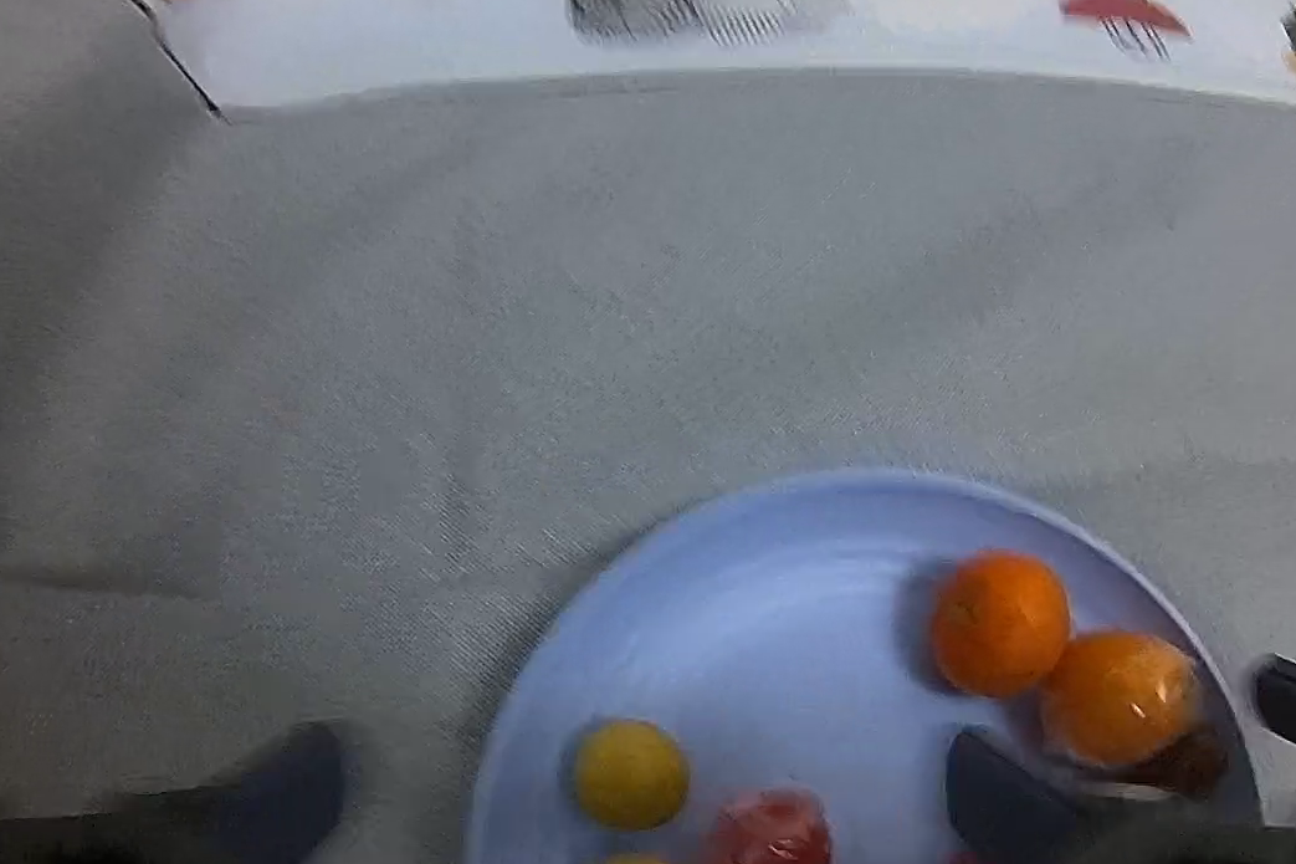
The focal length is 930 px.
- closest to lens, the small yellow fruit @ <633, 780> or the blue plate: The small yellow fruit.
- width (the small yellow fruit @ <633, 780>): 2.6cm.
